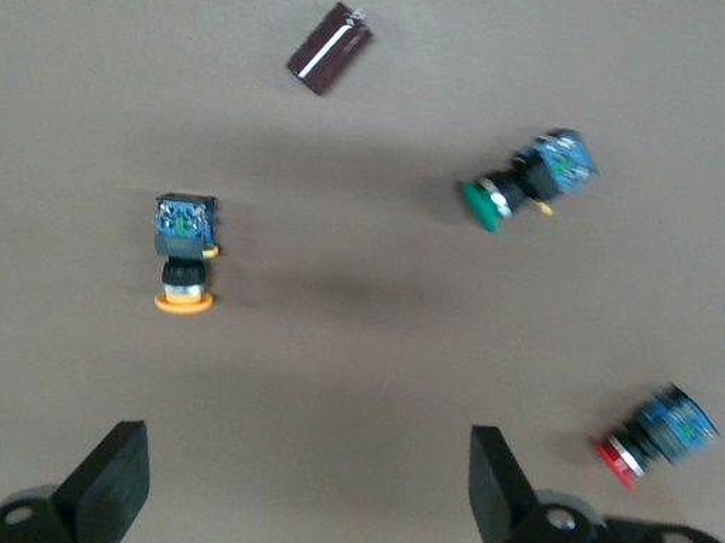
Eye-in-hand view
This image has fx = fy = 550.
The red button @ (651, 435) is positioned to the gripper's right.
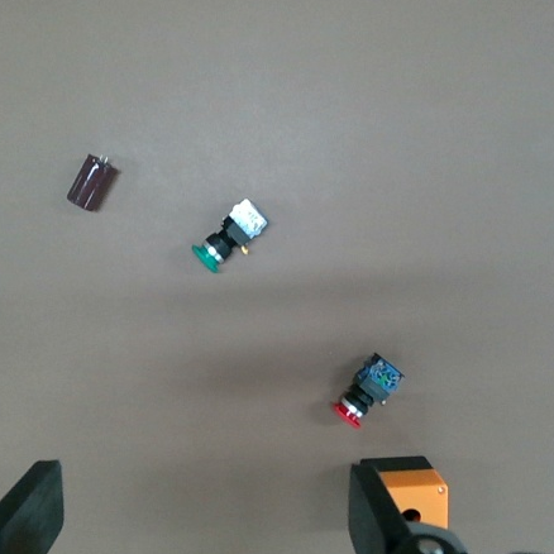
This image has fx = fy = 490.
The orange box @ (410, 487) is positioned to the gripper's right.
